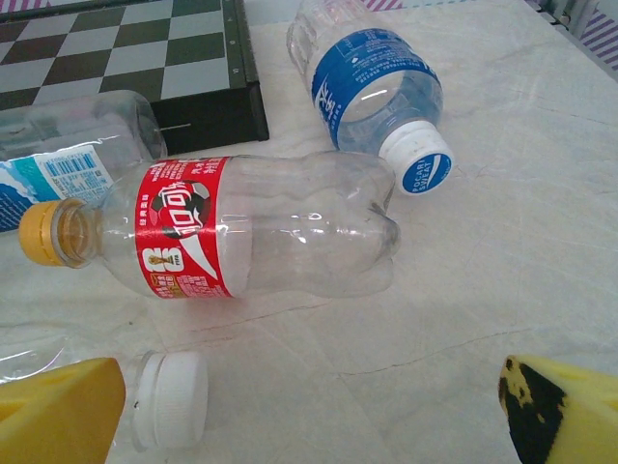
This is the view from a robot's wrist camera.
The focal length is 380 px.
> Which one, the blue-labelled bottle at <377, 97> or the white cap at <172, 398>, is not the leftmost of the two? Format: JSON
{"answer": "the blue-labelled bottle"}
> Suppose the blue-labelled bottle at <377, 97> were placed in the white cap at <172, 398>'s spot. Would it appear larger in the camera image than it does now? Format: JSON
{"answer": "yes"}
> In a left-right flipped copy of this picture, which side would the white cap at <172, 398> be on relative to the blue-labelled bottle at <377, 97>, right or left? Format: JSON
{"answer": "right"}
